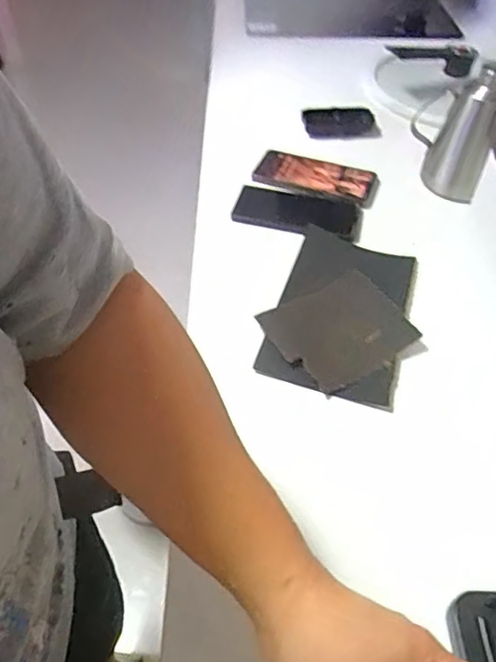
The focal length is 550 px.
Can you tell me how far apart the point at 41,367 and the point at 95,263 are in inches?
2.58

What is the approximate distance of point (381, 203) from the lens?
0.801m

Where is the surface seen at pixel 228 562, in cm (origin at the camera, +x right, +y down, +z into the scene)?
(-1.0, 11.8, 28.7)

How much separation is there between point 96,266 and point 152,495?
0.124 meters

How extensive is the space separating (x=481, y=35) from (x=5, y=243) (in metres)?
1.466

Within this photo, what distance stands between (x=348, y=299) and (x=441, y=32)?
0.893 m

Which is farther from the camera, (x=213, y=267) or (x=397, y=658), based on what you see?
(x=213, y=267)

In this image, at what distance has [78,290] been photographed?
266mm

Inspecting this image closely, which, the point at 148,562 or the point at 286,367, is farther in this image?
the point at 148,562

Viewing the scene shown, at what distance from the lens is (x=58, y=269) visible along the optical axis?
0.824ft

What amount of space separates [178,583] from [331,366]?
9.27 inches

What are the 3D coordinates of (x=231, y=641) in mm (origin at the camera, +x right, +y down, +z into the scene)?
(-12, 225, 409)

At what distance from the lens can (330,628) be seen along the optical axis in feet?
0.875

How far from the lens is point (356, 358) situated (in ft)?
1.772

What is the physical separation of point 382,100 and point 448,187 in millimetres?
276

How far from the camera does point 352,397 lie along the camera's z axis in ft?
1.720

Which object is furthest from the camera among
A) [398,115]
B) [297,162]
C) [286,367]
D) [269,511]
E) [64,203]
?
[398,115]

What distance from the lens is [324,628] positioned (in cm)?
26.6

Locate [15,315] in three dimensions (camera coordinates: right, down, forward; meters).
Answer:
(-0.104, -0.007, 0.246)

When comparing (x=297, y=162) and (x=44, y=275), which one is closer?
(x=44, y=275)

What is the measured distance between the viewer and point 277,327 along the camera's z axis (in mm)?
563

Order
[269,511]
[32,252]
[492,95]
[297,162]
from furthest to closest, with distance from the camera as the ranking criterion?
[297,162] > [492,95] > [269,511] > [32,252]

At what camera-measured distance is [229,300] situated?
2.545ft
